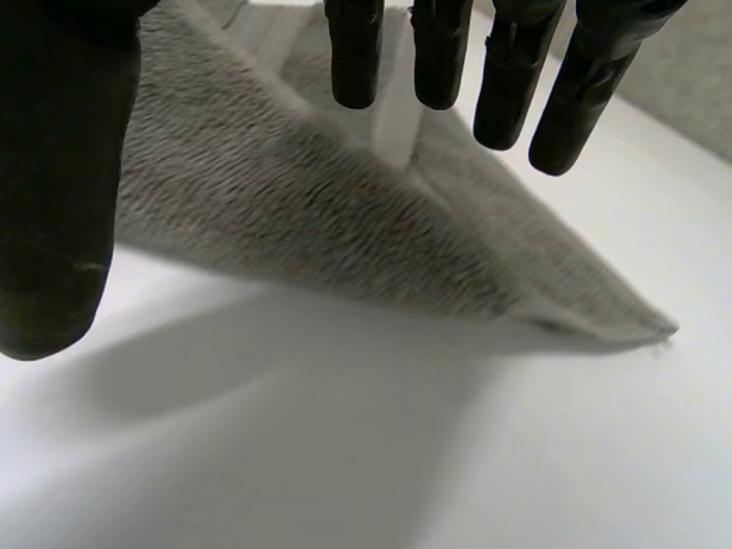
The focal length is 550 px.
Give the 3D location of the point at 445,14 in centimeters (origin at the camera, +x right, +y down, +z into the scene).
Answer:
(2.1, -6.8, 14.6)

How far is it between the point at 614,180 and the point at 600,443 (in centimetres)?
24.3

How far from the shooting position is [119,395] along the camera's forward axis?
12.1 cm

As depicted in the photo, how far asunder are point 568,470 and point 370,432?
0.060m

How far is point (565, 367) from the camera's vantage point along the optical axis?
18.7 cm

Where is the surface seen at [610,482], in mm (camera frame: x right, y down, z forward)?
(70, 60, 158)

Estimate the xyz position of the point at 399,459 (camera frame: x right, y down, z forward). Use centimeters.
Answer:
(0.8, 4.6, 13.7)

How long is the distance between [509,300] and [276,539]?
4.66 inches

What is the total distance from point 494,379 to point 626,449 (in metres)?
0.046

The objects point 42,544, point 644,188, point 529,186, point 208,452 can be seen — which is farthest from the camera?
point 644,188

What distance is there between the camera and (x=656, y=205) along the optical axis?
36.1 centimetres

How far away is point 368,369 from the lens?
0.504 ft

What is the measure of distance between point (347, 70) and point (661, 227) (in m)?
0.249

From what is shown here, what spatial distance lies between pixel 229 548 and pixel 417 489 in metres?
0.048

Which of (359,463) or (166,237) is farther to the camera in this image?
(166,237)

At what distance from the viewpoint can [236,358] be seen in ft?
0.462

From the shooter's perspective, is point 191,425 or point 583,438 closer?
point 191,425

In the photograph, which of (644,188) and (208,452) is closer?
(208,452)

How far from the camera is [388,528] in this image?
123mm

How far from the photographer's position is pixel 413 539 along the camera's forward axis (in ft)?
0.404

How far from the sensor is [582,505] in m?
0.149

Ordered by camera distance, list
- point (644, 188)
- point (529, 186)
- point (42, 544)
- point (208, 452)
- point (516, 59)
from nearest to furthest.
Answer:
point (42, 544)
point (208, 452)
point (516, 59)
point (529, 186)
point (644, 188)

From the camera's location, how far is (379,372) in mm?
154
